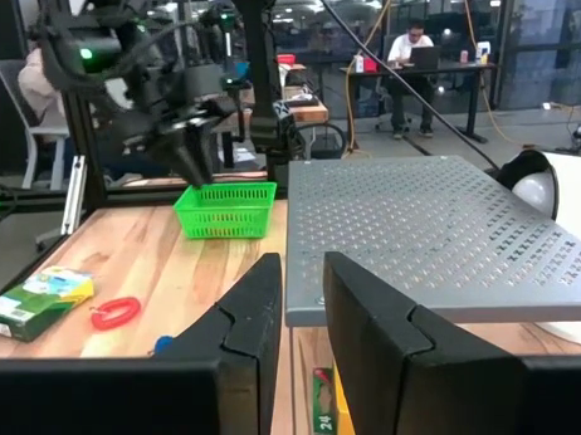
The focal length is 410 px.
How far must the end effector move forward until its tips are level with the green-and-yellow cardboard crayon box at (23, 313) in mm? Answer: About 266 mm, forward only.
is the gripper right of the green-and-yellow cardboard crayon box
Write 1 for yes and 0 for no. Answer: 1
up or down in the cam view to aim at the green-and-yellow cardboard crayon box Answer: Down in the wrist-cam view.
